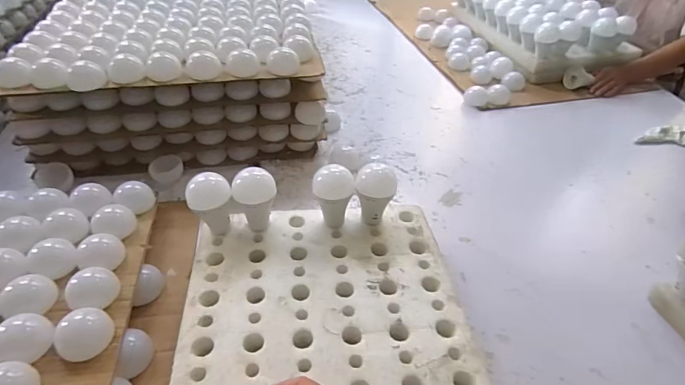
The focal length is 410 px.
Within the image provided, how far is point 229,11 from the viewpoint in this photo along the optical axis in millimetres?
1025

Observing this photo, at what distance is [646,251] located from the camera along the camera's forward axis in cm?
78.4

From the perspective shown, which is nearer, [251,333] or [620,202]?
[251,333]

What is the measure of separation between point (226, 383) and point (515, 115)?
1025 millimetres

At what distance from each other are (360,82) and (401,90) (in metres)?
0.13

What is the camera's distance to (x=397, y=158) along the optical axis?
947 mm

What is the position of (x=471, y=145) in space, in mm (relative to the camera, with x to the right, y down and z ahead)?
(319, -116, 1028)

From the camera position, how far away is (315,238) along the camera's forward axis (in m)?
0.65

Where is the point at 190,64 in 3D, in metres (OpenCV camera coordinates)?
(-0.299, -0.252, 0.805)

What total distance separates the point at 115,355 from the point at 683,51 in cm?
174.0

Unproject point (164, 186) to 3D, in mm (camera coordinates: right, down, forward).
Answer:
(-360, -11, 828)

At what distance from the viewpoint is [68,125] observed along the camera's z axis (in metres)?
0.81

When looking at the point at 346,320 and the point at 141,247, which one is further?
the point at 141,247

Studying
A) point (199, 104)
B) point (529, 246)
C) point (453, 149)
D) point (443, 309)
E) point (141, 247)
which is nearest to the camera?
point (443, 309)

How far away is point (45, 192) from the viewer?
70.6 cm

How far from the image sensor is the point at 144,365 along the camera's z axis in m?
0.55

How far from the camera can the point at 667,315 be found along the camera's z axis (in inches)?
25.56

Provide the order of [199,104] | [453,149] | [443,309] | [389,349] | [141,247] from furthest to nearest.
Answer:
[453,149] → [199,104] → [141,247] → [443,309] → [389,349]

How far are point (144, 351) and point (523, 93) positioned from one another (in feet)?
3.88

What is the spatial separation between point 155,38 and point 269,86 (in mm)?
280

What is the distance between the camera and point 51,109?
0.78 metres

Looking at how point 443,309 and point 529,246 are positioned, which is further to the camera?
point 529,246

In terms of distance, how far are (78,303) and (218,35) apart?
0.61 metres
